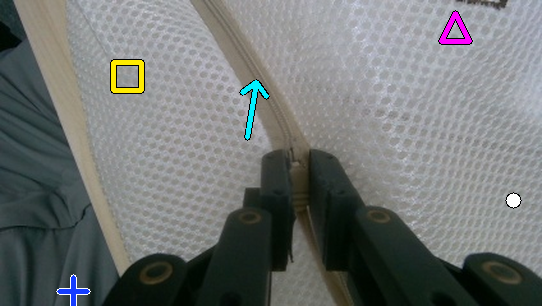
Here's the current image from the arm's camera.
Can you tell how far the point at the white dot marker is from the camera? About 5.0 in from the camera.
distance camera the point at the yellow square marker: About 3.8 in.
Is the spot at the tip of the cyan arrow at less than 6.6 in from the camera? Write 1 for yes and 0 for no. 1
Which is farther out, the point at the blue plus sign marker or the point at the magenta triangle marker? Probably the point at the blue plus sign marker.
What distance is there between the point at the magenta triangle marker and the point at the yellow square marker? approx 5.1 in
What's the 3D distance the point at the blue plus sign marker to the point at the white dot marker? approx 10.0 in
